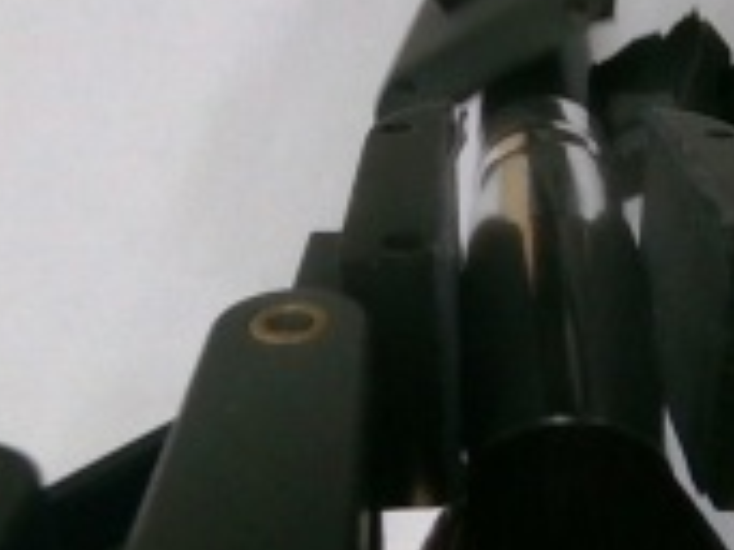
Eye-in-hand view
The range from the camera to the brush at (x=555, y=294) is 91 millimeters.
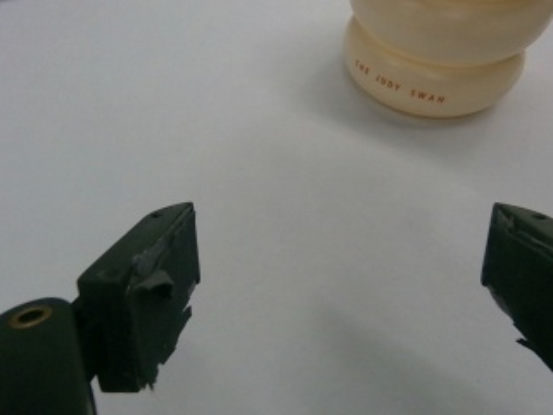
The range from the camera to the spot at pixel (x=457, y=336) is 143 millimeters.
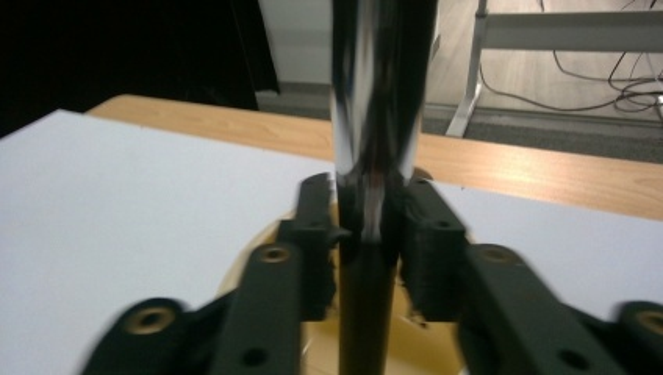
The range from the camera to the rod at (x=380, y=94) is 72 millimeters.
